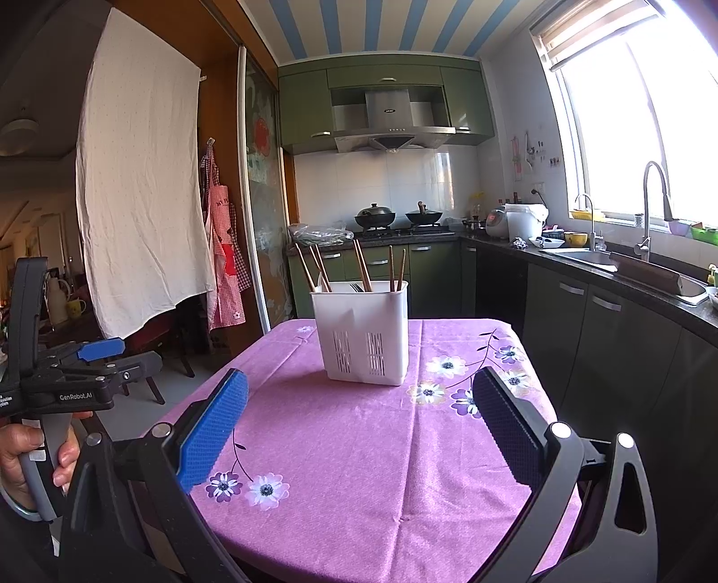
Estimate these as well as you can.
[request] in the picture how much farther away the spot at 273,102 is than the holder seen at 362,331
[centimetres]
[reply] 131 centimetres
[request] How far is the chopsticks seen at 361,266 from the spot at 415,231? [centimetres]
[reply] 174 centimetres
[request] How far from the camera would you say the chopsticks seen at 361,266 is? [centimetres]
[reply] 44 centimetres
